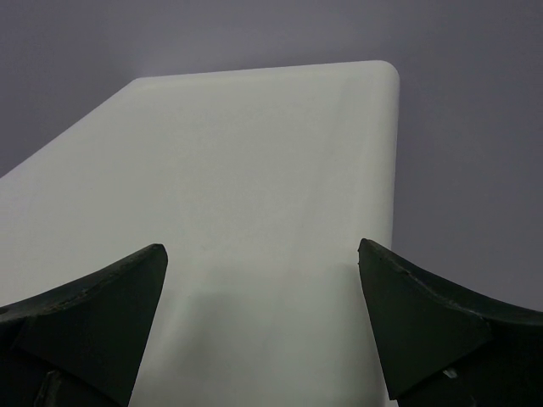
The surface at (412, 270) has a depth from the camera of 4 inches.
Along the optical axis, the surface at (266, 180) is offset behind the surface at (140, 326) by 4 inches.
Comparing the surface at (473, 62) and the surface at (109, 270), the more distant object is the surface at (473, 62).
The camera's distance to the surface at (352, 13) comes out to 13 inches.
The camera sees the surface at (299, 289) at a depth of 7 inches.
